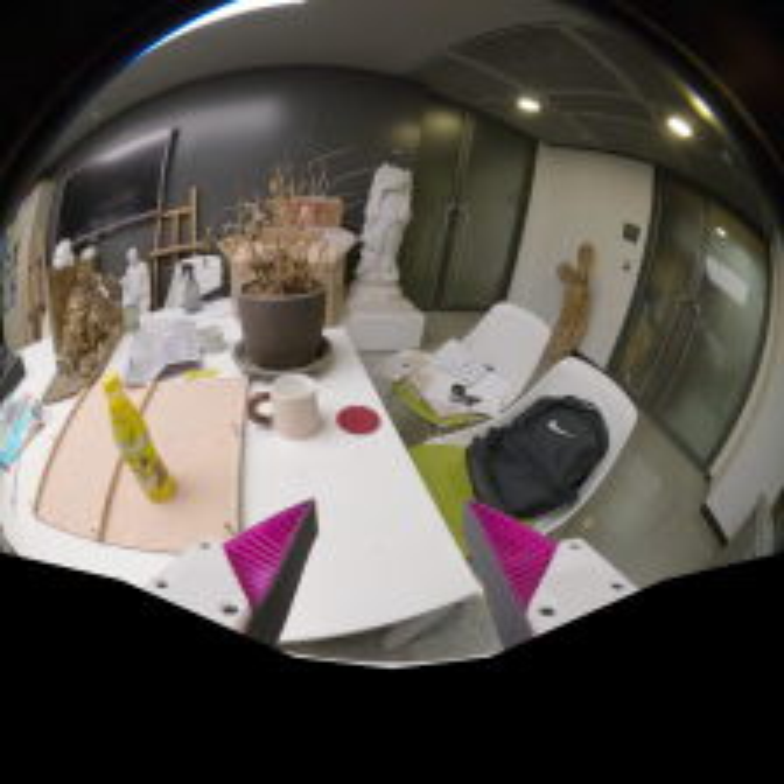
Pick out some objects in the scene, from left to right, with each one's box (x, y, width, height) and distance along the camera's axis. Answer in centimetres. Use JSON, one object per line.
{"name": "wooden easel", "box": [150, 189, 53, 119], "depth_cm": 191.3}
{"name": "cardboard box", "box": [220, 228, 126, 101], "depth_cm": 100.3}
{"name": "white mug", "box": [248, 374, 70, 67], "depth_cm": 59.0}
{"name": "red round coaster", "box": [336, 406, 46, 28], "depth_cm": 64.0}
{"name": "white statue", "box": [357, 164, 56, 120], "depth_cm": 209.5}
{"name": "white chair", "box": [392, 301, 161, 133], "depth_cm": 132.1}
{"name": "white chair", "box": [424, 357, 213, 179], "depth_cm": 92.7}
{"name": "black backpack", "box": [466, 396, 143, 122], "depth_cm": 81.3}
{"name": "brown sculpture", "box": [546, 242, 49, 118], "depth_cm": 290.5}

